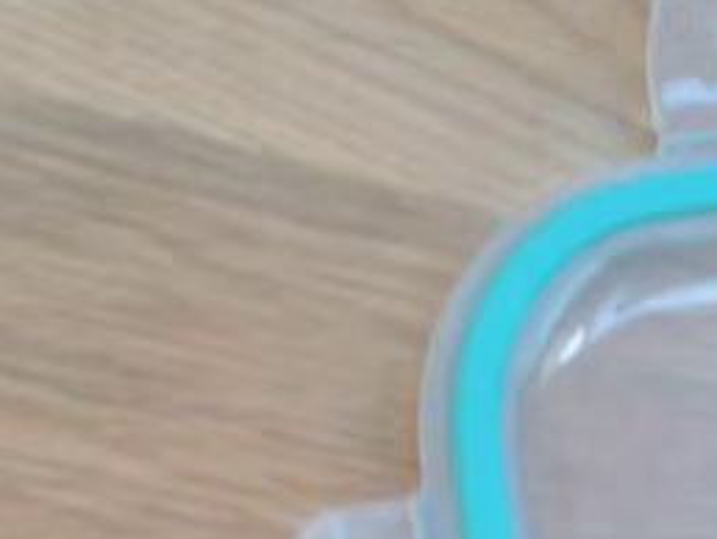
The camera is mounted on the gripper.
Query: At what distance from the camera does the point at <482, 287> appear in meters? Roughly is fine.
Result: 0.23
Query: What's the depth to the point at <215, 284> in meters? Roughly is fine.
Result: 0.22
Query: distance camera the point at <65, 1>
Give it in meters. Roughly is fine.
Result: 0.22
